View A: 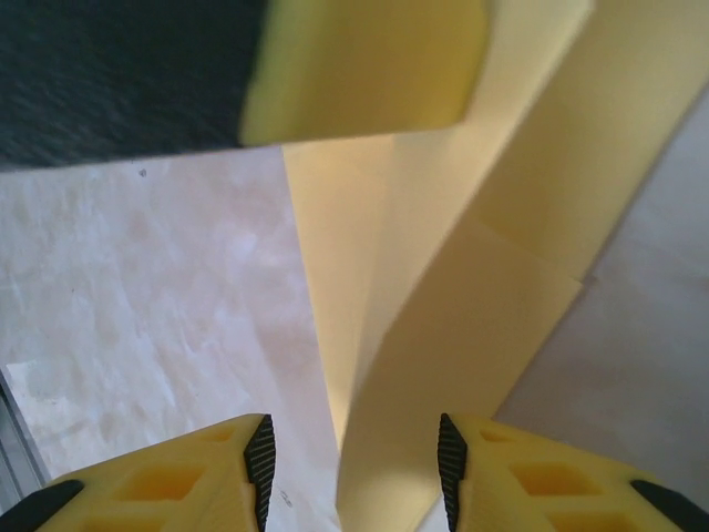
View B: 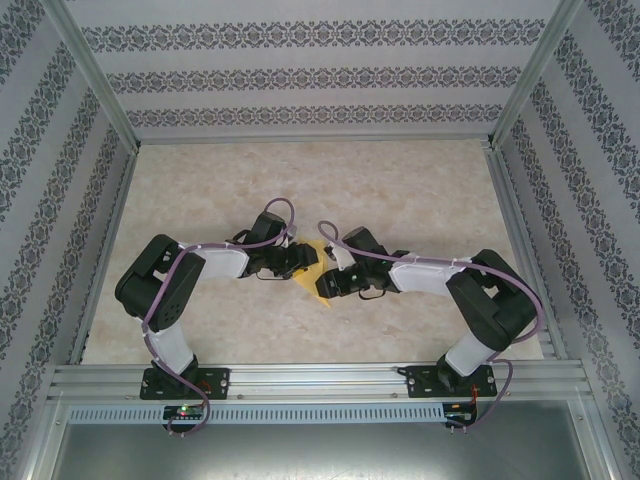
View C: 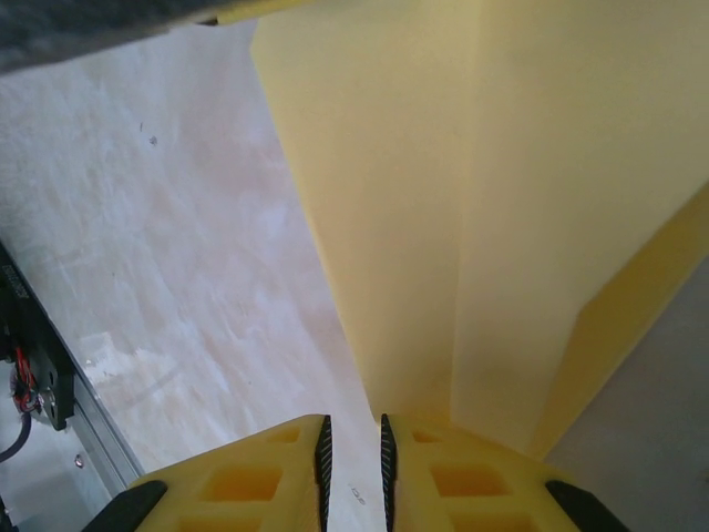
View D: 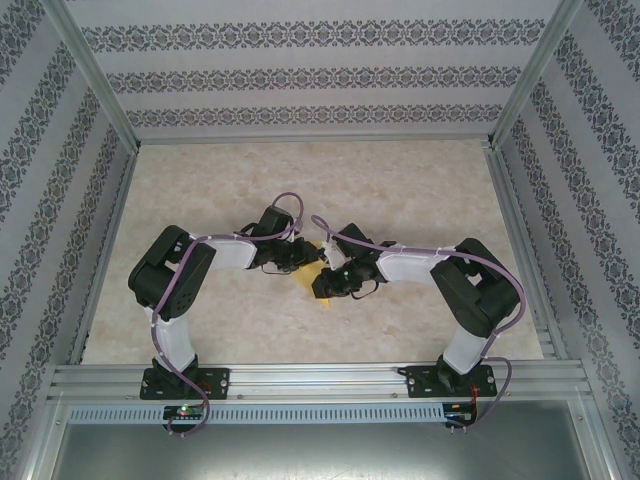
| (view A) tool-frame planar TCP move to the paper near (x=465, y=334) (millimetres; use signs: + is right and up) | (26, 14) |
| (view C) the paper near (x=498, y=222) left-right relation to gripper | right |
